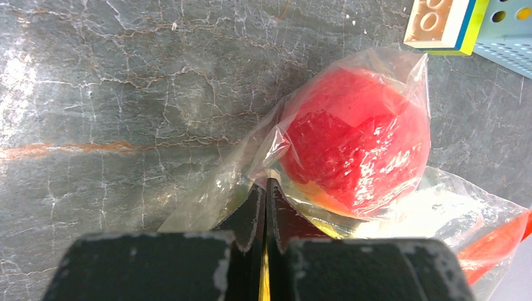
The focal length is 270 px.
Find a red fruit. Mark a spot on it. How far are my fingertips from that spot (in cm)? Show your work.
Where the fingertips would meet: at (266, 185), depth ≈ 14.9 cm
Red fruit: at (353, 161), depth ≈ 12.2 cm
Forward = object depth − fingertip depth = 12.2 − 14.9 = -2.7 cm
Right of the fingertips ≈ 3.9 cm
Down from the fingertips ≈ -1.4 cm
Total distance = √(forward² + right² + down²) = √((-2.7)² + 3.9² + (-1.4)²) = 4.9 cm
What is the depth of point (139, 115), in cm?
13.4
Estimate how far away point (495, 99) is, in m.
0.342
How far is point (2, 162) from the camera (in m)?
0.112
